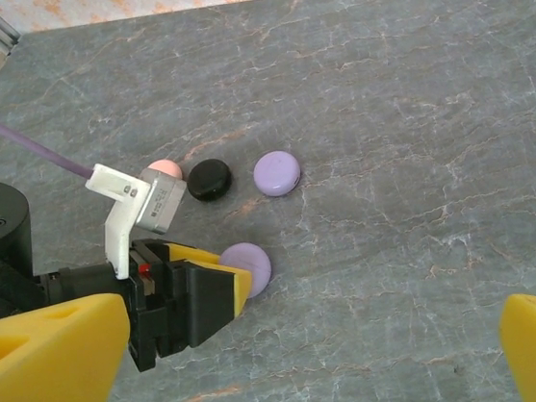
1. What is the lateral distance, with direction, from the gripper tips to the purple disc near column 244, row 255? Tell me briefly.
Around 6.3 cm left.
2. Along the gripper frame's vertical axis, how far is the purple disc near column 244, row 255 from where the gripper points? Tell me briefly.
It's 15.3 cm down in the gripper's frame.
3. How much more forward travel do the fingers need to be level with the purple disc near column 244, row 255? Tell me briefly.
Roughly 21.3 cm.
